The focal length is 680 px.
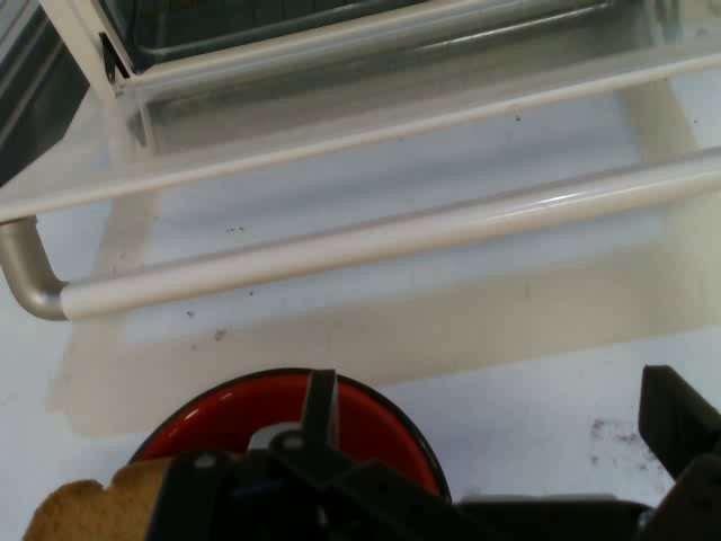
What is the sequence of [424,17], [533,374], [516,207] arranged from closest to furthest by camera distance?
[516,207], [533,374], [424,17]

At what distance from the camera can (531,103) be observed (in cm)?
26.7

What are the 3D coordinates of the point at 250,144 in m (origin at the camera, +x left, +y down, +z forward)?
(0.048, -0.054, 0.293)

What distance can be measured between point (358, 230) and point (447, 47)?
0.877 ft

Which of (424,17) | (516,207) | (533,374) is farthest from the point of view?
(424,17)

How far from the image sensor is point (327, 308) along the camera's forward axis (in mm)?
420

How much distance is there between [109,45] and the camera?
477 mm

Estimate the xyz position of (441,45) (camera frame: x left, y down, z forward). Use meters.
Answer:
(-0.059, -0.166, 0.507)

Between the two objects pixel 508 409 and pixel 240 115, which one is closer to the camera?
pixel 508 409

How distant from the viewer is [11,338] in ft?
1.49

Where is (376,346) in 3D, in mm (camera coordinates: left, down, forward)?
(-9, 45, 397)

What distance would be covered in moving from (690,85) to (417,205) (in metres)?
0.20

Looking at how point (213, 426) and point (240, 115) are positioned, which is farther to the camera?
point (240, 115)

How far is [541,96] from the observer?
10.48 inches

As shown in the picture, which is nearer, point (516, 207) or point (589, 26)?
point (516, 207)

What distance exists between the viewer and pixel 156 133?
528mm

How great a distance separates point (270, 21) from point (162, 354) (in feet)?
0.87

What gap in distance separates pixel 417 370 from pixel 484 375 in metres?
0.04

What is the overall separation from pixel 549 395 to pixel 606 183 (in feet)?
0.42

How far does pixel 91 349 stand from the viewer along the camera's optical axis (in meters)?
0.44

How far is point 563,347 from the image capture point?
1.226ft

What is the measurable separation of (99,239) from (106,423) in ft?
0.49

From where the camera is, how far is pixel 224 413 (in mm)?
325
